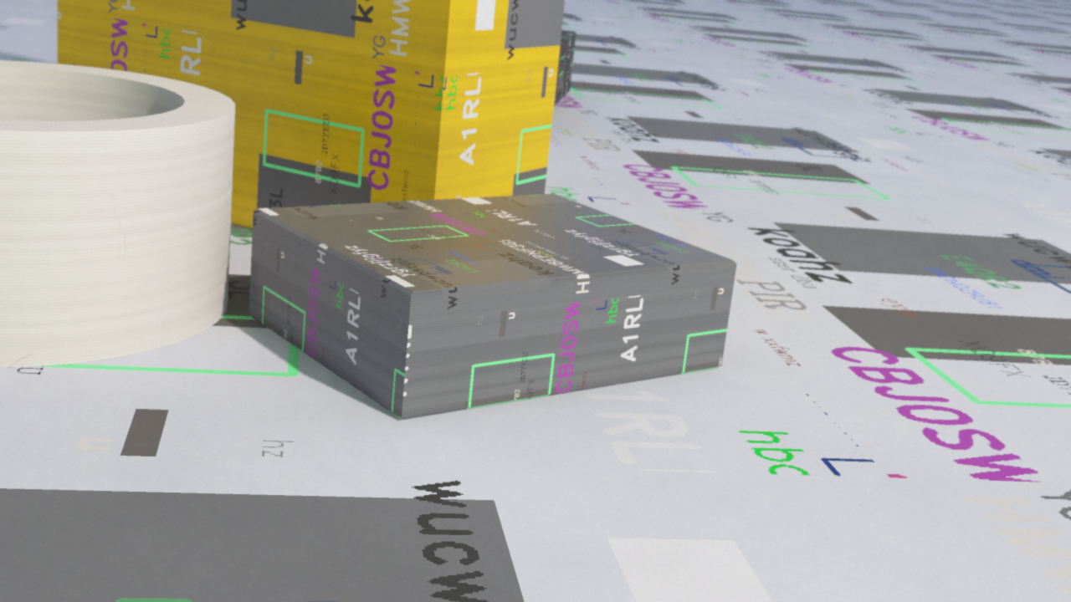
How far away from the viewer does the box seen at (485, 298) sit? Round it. The distance between the lens and the box seen at (485, 298) is 26 cm.
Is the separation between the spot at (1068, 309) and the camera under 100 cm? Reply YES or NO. YES
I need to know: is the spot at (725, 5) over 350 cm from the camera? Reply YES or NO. NO
